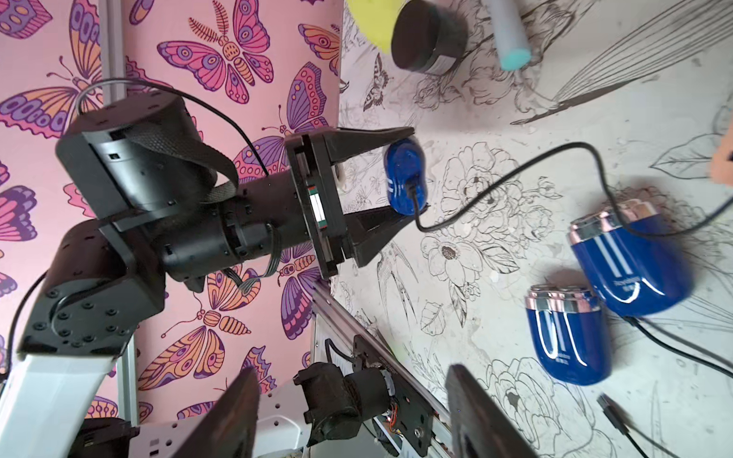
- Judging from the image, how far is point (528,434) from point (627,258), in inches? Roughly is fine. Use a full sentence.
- The segment joining point (528,434) and point (627,258) has a length of 8 inches.
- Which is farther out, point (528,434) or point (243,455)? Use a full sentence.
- Of point (528,434) and point (243,455), the one with the larger depth is point (528,434).
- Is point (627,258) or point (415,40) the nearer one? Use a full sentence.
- In the depth comparison of point (627,258) and point (415,40), the closer one is point (627,258).
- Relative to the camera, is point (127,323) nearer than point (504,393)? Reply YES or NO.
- YES
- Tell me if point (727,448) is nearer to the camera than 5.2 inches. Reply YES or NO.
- NO
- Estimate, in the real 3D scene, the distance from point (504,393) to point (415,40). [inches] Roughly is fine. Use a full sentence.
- From point (504,393) to point (415,40) it is 14 inches.
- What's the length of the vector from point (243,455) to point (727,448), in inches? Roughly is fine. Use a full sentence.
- The distance separating point (243,455) and point (727,448) is roughly 12 inches.
